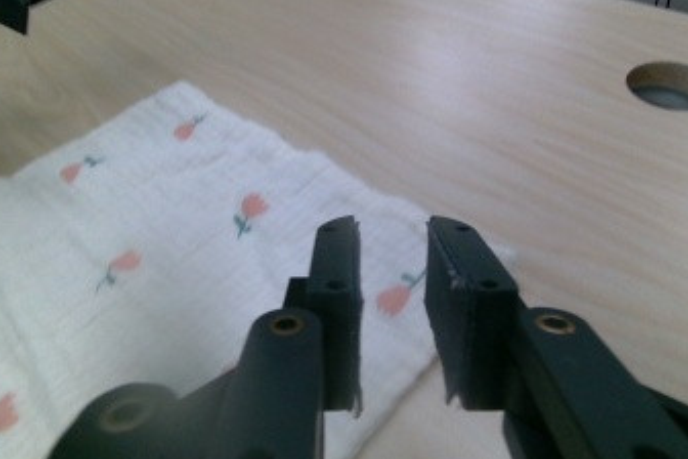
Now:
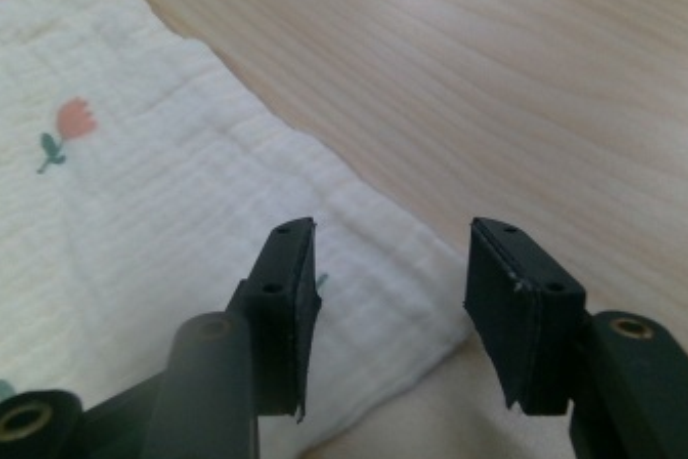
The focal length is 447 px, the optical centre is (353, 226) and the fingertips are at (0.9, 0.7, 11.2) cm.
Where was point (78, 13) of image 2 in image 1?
[237, 145]
